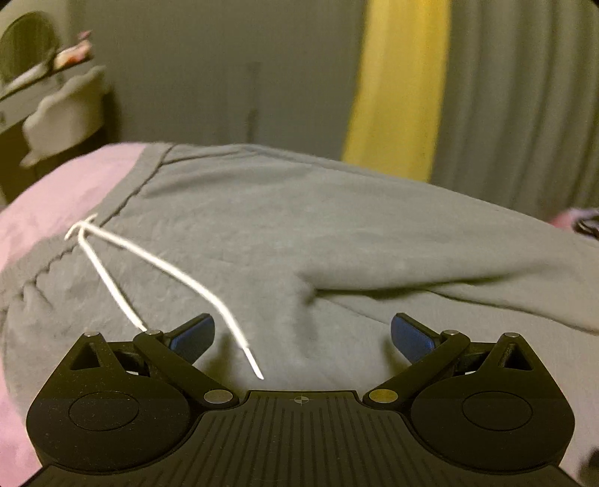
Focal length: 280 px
pixel [459, 440] camera depth - 4cm
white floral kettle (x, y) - can't see any white floral kettle
camera-to-white drawstring near [163, 264] distance - 21cm
the yellow strip range from camera - 81cm
camera range to the grey pants near [299, 232] - 25cm
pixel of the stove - stove not visible
